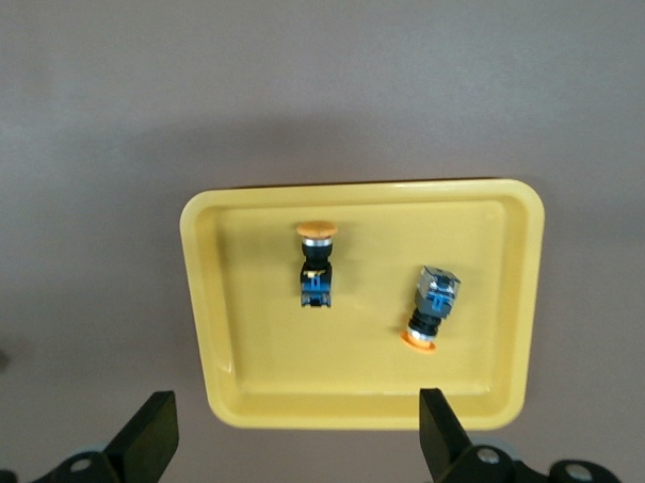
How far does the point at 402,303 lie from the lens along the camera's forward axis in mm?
426

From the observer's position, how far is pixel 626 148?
14.25 inches

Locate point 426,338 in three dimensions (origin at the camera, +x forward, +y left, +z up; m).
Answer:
(0.396, -0.101, -0.094)

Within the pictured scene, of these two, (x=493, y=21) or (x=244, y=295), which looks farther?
(x=244, y=295)

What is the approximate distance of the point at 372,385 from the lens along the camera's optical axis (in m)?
0.459

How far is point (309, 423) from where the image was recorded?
17.83 inches

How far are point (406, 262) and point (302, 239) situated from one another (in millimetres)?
108

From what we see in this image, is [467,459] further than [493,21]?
No

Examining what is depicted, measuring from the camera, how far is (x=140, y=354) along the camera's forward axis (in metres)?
0.468

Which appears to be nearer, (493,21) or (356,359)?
(493,21)

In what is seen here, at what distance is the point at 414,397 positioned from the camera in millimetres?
458

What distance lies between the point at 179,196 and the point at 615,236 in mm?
422

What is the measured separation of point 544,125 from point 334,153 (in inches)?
7.40

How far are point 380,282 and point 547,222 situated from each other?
16.9 cm

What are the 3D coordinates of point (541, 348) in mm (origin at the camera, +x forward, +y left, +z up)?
(427, -229, -112)

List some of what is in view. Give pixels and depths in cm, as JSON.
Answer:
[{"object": "tray", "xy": [238, 383], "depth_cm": 47.1}]

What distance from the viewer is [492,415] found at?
1.419ft

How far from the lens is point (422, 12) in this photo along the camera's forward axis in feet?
1.129
